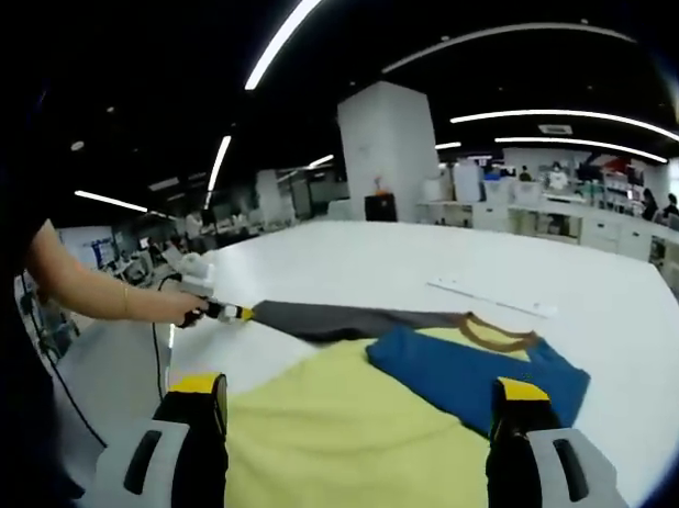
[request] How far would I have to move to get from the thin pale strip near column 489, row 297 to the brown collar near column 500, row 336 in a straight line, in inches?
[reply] 5.3
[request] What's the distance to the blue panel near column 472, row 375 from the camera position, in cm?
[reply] 21.6
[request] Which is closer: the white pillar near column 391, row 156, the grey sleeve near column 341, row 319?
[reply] grey sleeve
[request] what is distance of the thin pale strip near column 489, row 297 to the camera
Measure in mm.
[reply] 388
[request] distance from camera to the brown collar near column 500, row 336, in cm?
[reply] 27.2
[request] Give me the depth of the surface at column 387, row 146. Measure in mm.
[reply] 2778
